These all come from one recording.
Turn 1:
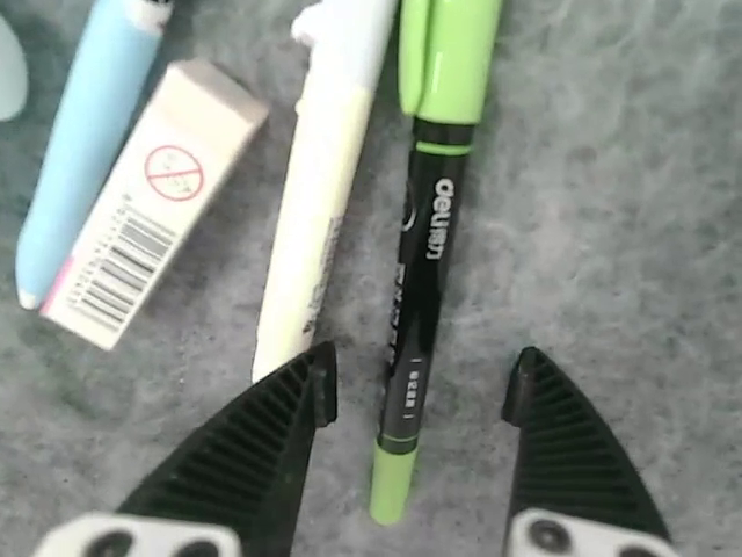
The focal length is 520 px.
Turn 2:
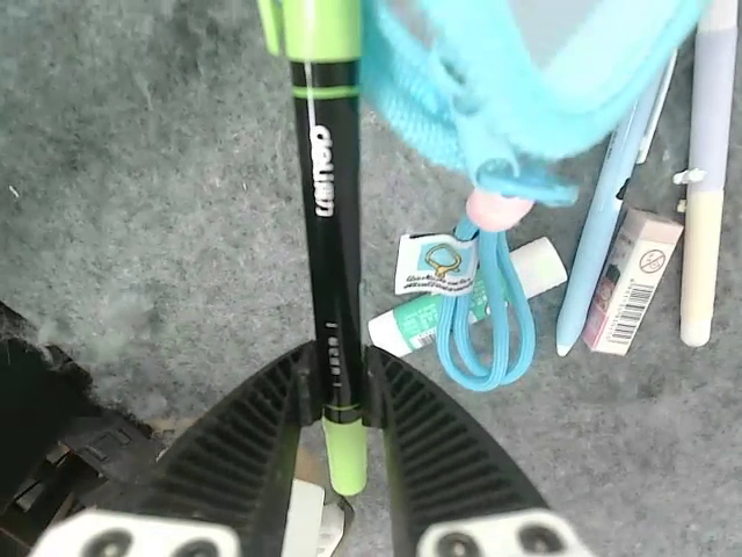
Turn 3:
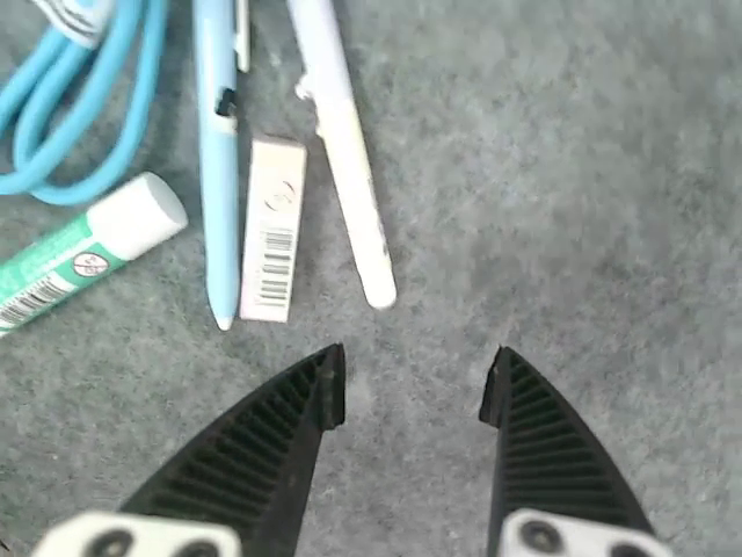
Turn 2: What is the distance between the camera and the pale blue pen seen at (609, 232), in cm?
20

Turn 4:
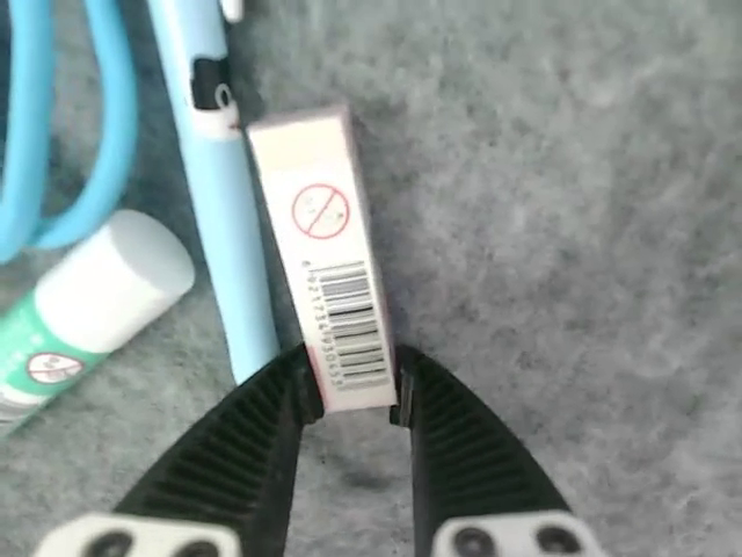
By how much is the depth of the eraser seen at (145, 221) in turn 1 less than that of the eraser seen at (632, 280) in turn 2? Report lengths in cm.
11

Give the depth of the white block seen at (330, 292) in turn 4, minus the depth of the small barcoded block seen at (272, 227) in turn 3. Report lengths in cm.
-7

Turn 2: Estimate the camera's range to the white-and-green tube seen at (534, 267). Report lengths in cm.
20

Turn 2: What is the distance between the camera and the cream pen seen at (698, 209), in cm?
20

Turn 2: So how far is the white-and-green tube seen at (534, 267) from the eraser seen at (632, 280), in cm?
4

